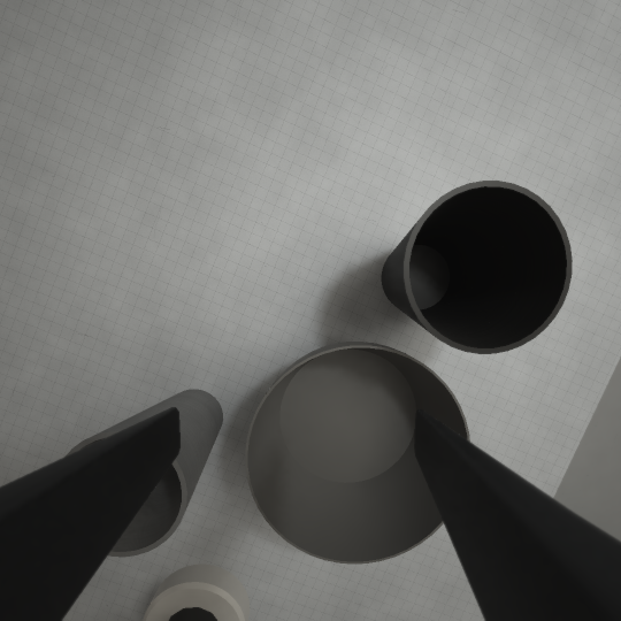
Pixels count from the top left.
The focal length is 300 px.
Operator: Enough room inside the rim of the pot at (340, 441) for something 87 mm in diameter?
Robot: Yes.
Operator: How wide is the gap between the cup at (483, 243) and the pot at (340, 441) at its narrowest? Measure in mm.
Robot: 21
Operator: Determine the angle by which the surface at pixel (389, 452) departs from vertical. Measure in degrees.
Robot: 90
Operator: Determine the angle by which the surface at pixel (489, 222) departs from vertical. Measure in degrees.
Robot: 7
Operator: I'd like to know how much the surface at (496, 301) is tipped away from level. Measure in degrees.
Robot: 83
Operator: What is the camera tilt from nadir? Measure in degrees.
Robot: 4
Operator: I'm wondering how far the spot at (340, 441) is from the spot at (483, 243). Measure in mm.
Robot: 198
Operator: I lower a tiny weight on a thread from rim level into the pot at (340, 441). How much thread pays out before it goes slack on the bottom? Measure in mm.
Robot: 64
